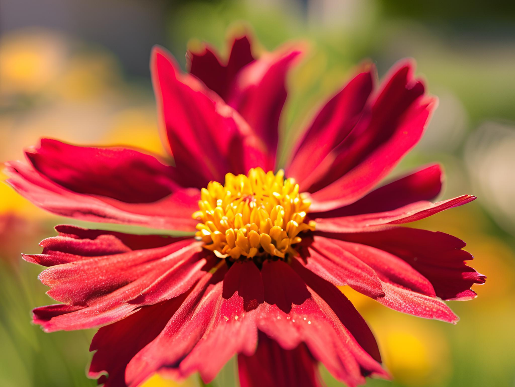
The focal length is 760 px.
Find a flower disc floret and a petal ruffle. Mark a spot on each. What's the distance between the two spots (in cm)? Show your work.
Flower disc floret: at (252, 215), depth ≈ 7.3 cm
Petal ruffle: at (104, 205), depth ≈ 7.2 cm
Offset in the image plane ≈ 1.4 cm
Depth offset = 7.3 - 7.2 = 0.1 cm
Distance = sqrt(offset in the image plane^2 + depth offset^2) = sqrt(1.4^2 + 0.1^2) = 1.4 cm
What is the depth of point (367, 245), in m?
0.071
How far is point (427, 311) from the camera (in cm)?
6.1
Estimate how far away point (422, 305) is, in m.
0.062
